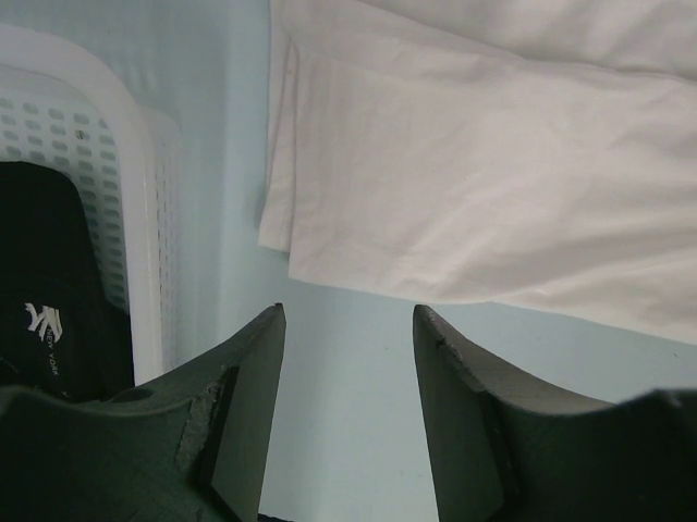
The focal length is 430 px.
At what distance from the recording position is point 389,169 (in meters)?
0.248

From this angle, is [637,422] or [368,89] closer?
[637,422]

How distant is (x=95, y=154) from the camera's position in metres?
0.265

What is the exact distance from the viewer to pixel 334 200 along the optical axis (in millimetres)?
260

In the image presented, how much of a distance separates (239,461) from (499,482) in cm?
5.5

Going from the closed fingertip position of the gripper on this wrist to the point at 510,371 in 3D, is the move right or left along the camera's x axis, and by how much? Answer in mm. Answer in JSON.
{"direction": "right", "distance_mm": 35}

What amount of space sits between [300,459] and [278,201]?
8.95 inches

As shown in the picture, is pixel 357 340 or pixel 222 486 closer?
pixel 222 486

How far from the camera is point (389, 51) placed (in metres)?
0.206

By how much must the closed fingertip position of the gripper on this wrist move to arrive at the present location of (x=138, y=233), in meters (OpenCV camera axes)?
(-0.080, -0.030, 0.014)

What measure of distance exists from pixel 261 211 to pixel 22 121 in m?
0.157

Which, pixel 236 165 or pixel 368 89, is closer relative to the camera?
pixel 368 89

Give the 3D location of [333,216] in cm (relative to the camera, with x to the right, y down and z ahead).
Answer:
(-1.1, -2.9, 26.4)

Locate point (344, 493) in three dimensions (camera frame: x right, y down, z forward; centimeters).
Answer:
(-0.7, 20.3, 37.4)

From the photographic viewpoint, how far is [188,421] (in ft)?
0.212

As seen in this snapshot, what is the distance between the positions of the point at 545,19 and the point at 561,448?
0.739ft

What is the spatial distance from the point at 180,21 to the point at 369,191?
143mm

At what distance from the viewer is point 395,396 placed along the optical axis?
322 millimetres

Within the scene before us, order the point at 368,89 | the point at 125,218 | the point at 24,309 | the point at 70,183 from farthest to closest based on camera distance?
the point at 24,309
the point at 70,183
the point at 368,89
the point at 125,218

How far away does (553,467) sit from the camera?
5.4cm

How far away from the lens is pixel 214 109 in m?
0.254

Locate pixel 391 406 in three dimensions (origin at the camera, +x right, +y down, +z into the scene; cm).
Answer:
(3.0, 10.9, 32.6)

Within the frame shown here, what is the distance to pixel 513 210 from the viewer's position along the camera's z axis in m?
0.248

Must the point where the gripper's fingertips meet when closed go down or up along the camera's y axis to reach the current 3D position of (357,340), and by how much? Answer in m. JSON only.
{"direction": "down", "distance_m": 0.037}

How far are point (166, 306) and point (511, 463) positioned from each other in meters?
0.281

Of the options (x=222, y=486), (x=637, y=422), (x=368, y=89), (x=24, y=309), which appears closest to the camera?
(x=637, y=422)

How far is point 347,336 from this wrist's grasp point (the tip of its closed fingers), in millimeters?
159
